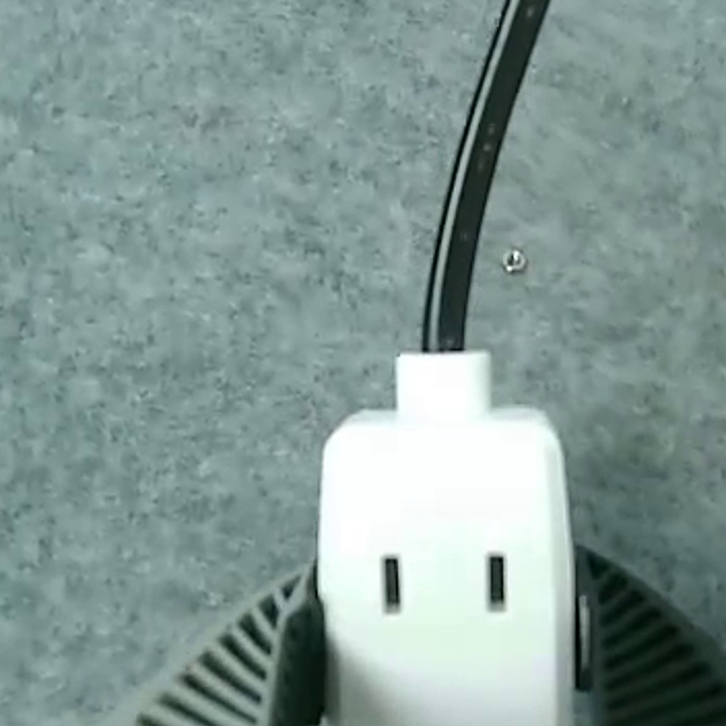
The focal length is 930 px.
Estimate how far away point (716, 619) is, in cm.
18.7
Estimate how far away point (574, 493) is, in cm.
19.5
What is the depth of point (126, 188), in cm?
21.6
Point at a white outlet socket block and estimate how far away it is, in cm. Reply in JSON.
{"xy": [440, 529], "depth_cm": 10.8}
